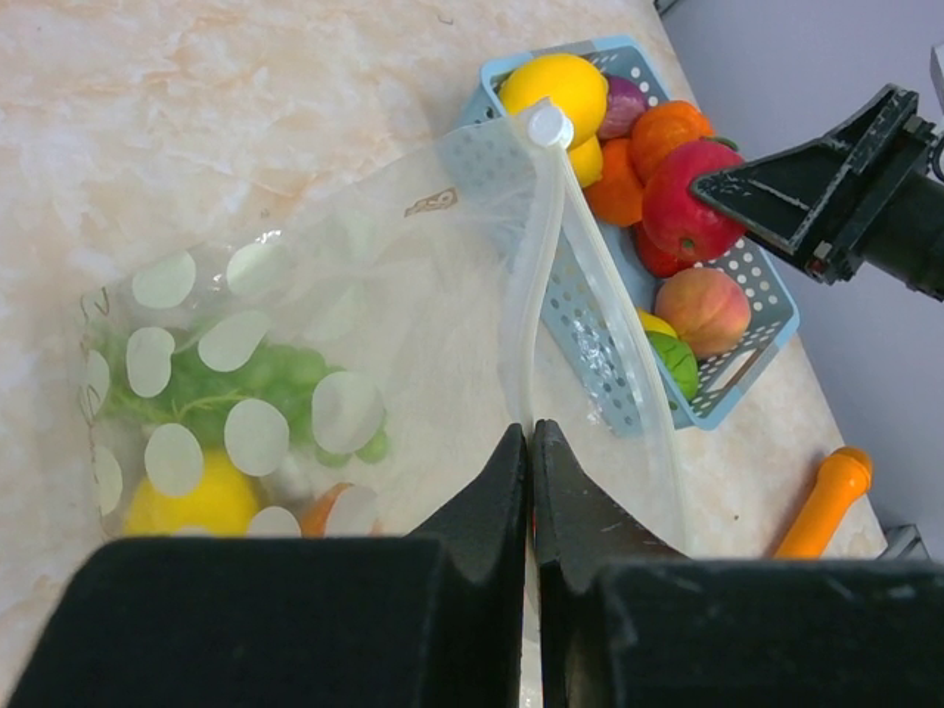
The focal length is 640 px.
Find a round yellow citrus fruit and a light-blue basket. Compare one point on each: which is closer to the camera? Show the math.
Round yellow citrus fruit: at (556, 77), depth: about 42.7 cm
Light-blue basket: at (742, 365), depth: about 51.3 cm
Compare the depths: 42.7 < 51.3
Answer: round yellow citrus fruit
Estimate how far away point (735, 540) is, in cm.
55.3
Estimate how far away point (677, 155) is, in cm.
43.5
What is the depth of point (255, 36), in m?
0.424
